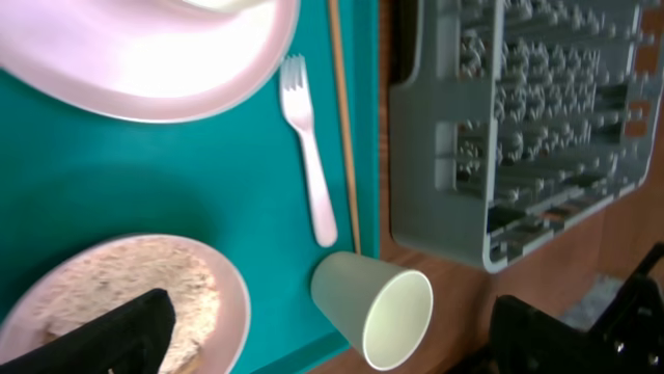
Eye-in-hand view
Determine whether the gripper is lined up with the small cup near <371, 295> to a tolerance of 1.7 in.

no

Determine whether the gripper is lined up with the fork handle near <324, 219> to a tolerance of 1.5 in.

no

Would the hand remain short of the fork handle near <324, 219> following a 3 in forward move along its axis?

yes

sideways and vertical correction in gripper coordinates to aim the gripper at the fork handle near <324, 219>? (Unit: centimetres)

left by 0.7 cm; down by 8.1 cm

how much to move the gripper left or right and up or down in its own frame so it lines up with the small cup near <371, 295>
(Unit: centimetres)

right by 2.8 cm; down by 10.1 cm

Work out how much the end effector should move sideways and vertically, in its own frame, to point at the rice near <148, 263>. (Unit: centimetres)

left by 11.5 cm; down by 6.3 cm

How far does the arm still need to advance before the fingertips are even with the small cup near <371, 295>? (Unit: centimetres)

about 11.0 cm

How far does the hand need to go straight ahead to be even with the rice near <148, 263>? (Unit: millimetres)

about 97 mm

